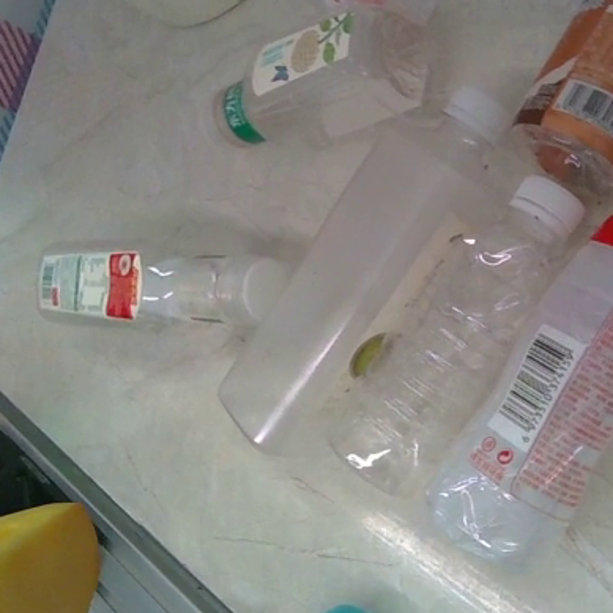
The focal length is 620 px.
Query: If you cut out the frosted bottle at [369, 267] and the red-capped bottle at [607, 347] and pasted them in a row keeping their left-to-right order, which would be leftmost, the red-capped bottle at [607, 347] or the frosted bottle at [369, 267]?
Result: The frosted bottle.
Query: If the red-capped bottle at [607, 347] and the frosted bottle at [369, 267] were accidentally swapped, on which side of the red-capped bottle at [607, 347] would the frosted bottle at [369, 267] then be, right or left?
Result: Right.
